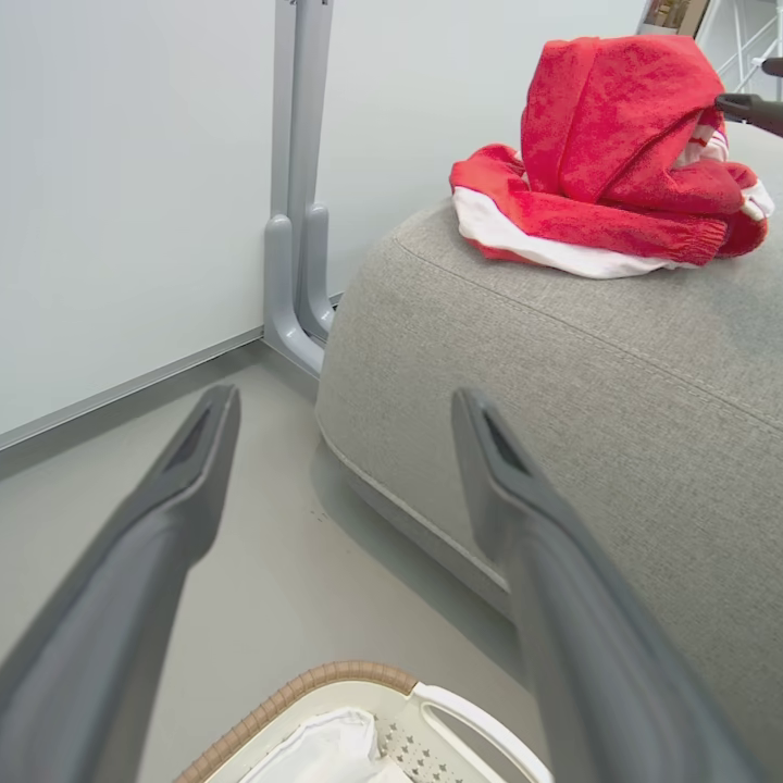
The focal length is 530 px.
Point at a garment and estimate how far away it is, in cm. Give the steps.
Pixel: (621, 199)
Opposite edges: (451, 174), (726, 143)
Size in the image = √((726 − 451)² + (174 − 143)²) = 277 px
Real size ≈ 18.9 cm
Distance = focal length × real size ÷ size in the image = 530 × 18.9 ÷ 277 = 36.2 cm
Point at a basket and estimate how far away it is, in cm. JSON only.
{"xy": [351, 683], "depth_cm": 35.5}
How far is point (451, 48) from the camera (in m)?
0.731
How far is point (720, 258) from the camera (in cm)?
38.1
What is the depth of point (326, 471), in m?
0.674
